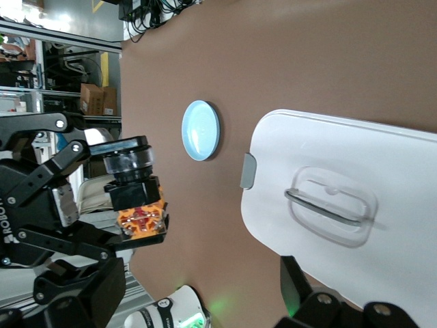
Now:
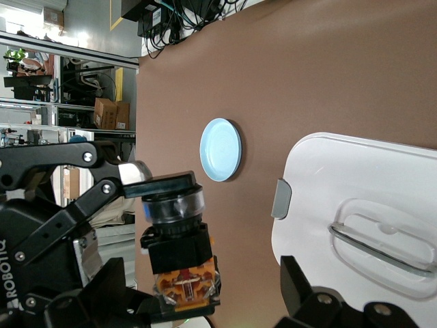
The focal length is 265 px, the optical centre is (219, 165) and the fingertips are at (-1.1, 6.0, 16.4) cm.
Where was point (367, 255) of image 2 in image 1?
[316, 215]
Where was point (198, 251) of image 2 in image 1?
[147, 194]
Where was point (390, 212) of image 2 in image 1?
[334, 176]
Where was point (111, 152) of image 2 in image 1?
[79, 121]
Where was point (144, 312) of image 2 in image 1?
[110, 243]
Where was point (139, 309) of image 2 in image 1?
[107, 242]
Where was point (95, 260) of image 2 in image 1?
[71, 206]
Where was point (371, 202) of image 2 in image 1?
[320, 169]
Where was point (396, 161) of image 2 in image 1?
[339, 132]
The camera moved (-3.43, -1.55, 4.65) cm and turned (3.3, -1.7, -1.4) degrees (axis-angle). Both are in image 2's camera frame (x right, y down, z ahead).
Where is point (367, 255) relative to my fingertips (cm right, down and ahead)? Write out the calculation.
Match in image 1: (316, 215)
Lens distortion: small
Without the rotation = (316, 215) rotated by (-3.3, 1.7, 1.4) degrees = (325, 234)
Parallax in x = 325 − 367 = -42 px
Pixels from centre = 325 − 219 = 106 px
Depth = (focal length × move right − pixels from centre × move ahead) ÷ parallax = (265 × (-3.43) − 106 × 4.65) ÷ (-42) = (-908.95 − 492.9) ÷ (-42) = -1401.85 ÷ (-42) = 33.4 cm
Right of the camera ≈ 18.8 cm
Down from the camera ≈ 11.6 cm
Offset = (right, down, depth) − fingertips = (18.8, 11.6, 33.4) − (-1.1, 6.0, 16.4) = (19.9, 5.6, 17.0) cm
Is that point where the fingertips would close? no
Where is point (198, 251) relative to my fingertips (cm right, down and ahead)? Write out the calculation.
Match in image 1: (147, 194)
Lens distortion: small
Without the rotation = (147, 194) rotated by (-3.3, 1.7, 1.4) degrees = (154, 208)
Parallax in x = 154 − 198 = -44 px
Pixels from centre = 154 − 219 = -65 px
Depth = (focal length × move right − pixels from centre × move ahead) ÷ parallax = (265 × (-3.43) − (-65) × 4.65) ÷ (-44) = (-908.95 − (-302.25)) ÷ (-44) = -606.7 ÷ (-44) = 13.8 cm
Right of the camera = (x − centre x) × depth ÷ focal length = (198 − 219) × 13.8 ÷ 265 = -1.1 cm
Down from the camera = (y − centre y) × depth ÷ focal length = (251 − 165) × 13.8 ÷ 265 = 4.5 cm
Offset = (right, down, depth) − fingertips = (-1.1, 4.5, 13.8) − (-1.1, 6.0, 16.4) = (0.0, -1.5, -2.6) cm
Is that point where the fingertips would close? maybe
